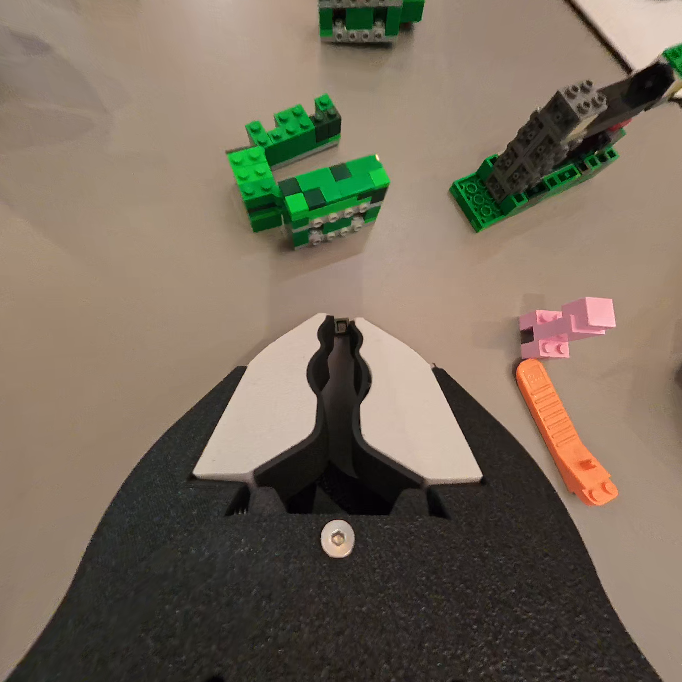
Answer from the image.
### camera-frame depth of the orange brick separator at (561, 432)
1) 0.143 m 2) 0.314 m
1

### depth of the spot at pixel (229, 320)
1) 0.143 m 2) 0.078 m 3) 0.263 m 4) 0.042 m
1

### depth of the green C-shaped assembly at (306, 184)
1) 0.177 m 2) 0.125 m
2

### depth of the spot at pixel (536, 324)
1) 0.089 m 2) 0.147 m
2

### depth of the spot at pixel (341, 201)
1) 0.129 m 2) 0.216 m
1

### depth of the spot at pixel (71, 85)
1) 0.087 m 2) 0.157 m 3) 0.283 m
2

